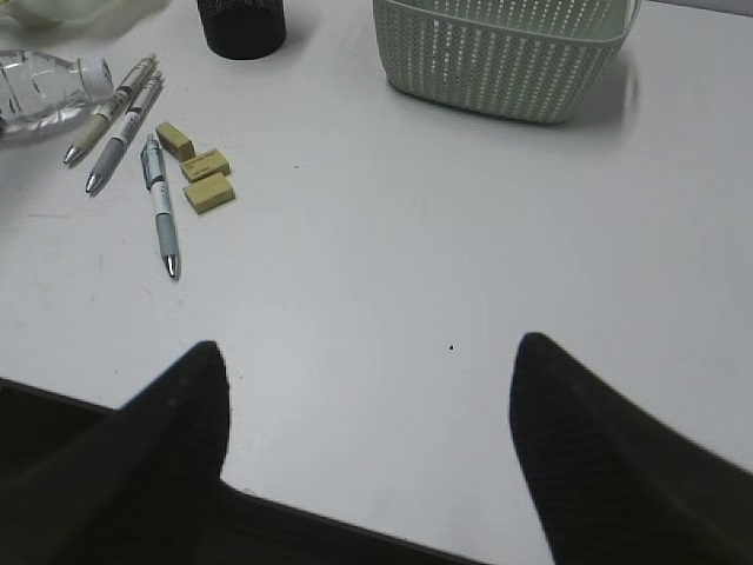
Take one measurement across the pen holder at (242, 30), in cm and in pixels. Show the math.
Actual size ≈ 7.4 cm
Opposite edges: (204, 30), (286, 30)
Size in the image = 286 − 204 = 82 px
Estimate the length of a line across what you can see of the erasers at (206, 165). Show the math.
Actual size ≈ 3.3 cm
Opposite edges: (183, 170), (226, 161)
Size in the image = √((226 − 183)² + (170 − 161)²) = 44 px
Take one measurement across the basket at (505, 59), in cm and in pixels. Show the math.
Actual size ≈ 18.0 cm
Opposite edges: (381, 61), (611, 61)
Size in the image = 611 − 381 = 230 px
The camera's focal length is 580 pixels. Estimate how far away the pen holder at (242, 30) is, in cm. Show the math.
Depth = focal length × actual size ÷ size in the image = 580 × 7.4 ÷ 82 = 52.3 cm
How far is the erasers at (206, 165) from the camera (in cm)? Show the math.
Depth = focal length × actual size ÷ size in the image = 580 × 3.3 ÷ 44 = 43.5 cm
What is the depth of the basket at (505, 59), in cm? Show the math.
Depth = focal length × actual size ÷ size in the image = 580 × 18.0 ÷ 230 = 45.4 cm
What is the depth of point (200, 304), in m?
0.383
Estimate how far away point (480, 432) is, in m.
0.337
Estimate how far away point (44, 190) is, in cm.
43.7
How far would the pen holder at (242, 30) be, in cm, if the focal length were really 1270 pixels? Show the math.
Depth = focal length × actual size ÷ size in the image = 1270 × 7.4 ÷ 82 = 114.6 cm
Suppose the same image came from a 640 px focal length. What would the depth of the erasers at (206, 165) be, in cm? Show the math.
Depth = focal length × actual size ÷ size in the image = 640 × 3.3 ÷ 44 = 48.0 cm
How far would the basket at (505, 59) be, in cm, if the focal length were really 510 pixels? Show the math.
Depth = focal length × actual size ÷ size in the image = 510 × 18.0 ÷ 230 = 39.9 cm
